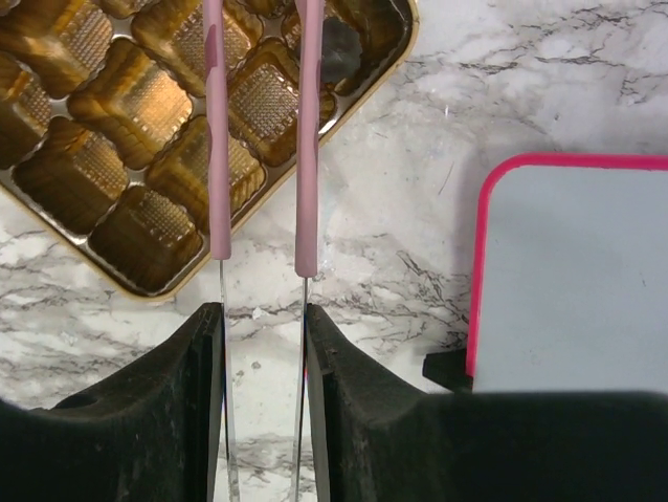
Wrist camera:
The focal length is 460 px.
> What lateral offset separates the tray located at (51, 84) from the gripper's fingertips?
Left 9.7 centimeters.
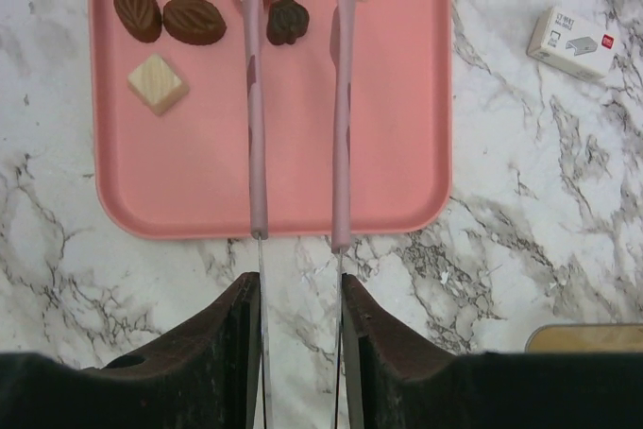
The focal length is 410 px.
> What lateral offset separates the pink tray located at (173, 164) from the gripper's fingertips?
Left 8.3 centimeters.
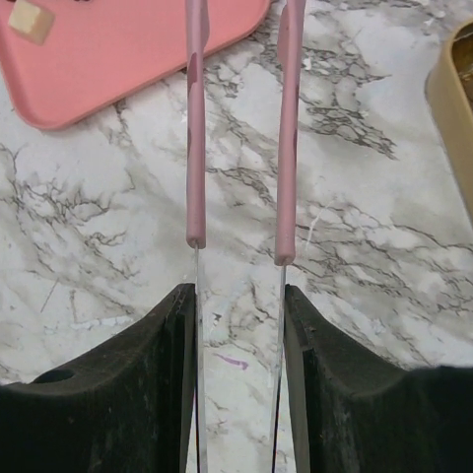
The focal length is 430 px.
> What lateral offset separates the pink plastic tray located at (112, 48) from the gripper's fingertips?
Left 10.6 centimeters.
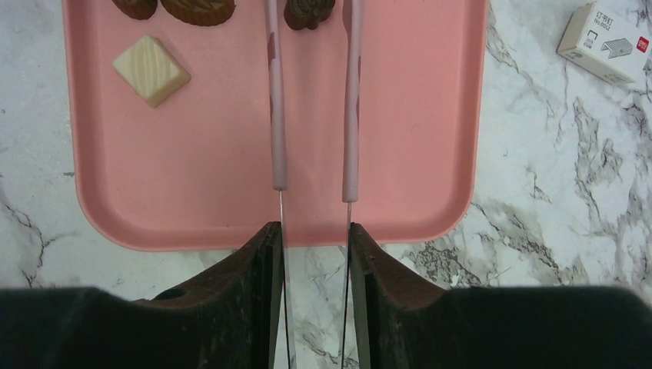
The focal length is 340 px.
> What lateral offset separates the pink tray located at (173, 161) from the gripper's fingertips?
Left 7.9 centimeters.
